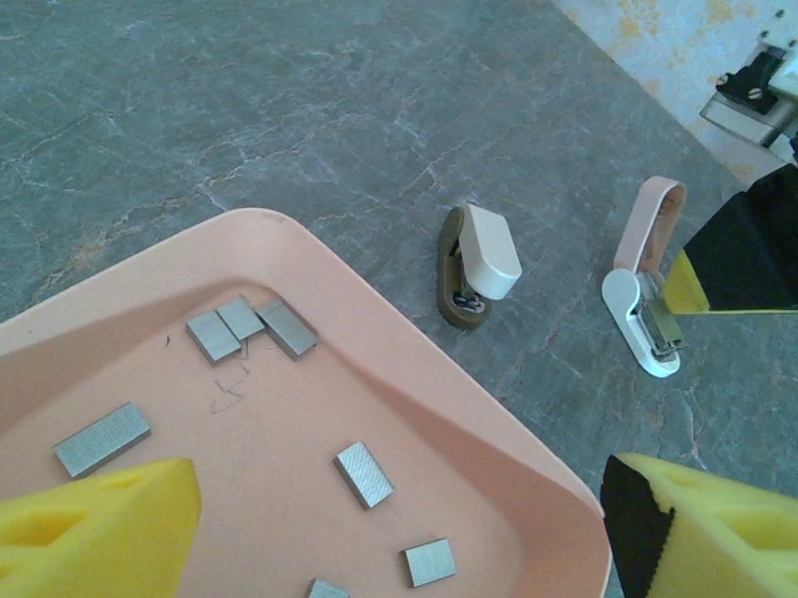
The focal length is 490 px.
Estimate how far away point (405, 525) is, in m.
0.183
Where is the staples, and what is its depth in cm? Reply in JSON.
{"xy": [362, 474], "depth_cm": 18.3}
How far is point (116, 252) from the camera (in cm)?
20.4
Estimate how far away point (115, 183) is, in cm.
22.2
